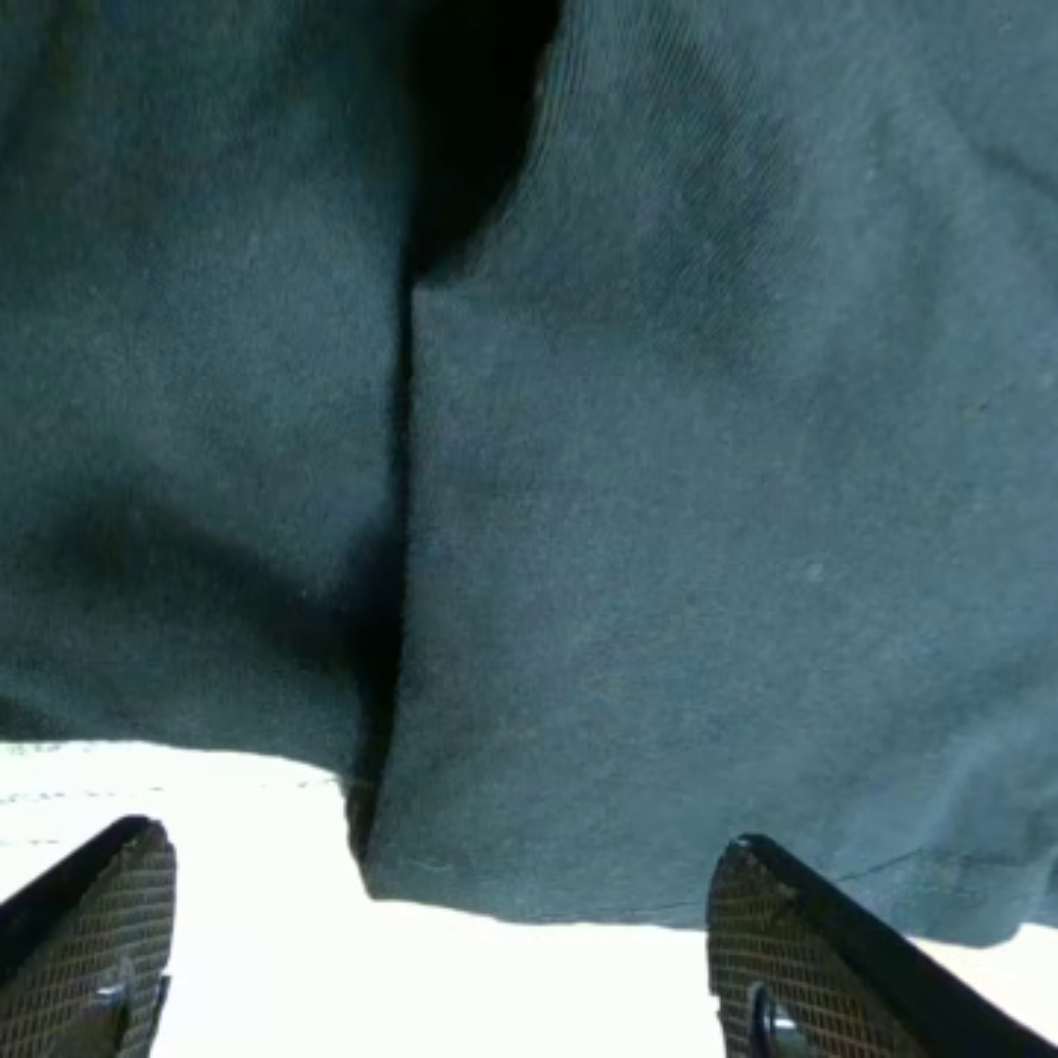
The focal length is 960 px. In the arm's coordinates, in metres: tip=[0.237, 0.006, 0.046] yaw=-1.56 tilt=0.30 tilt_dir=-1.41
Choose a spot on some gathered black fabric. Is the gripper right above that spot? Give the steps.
Gathered black fabric: pixel (639, 421)
Where the gripper would land: (348, 644)
Gap right in the image ≈ 0.041 m
Gap up in the image ≈ 0.030 m
Image right, in the arm's axes = (cos(yaw), sin(yaw)) = (cos(-1.56), sin(-1.56)) = (0.011, -1.000)
Image up, in the arm's axes = (-sin(yaw), cos(yaw)) = (1.000, 0.011)
Move = gap right · image right + gap up · image up = 0.041 · (0.011, -1.000) + 0.030 · (1.000, 0.011) = (0.030, -0.041) m
New position = tip + move = (0.237, 0.006) + (0.030, -0.041) = (0.267, -0.035) m
Length of the move = √(0.030² + (-0.041)²) = 0.051 m
Lined up (within 0.02 m)? 0.051 ≥ 0.02, so no
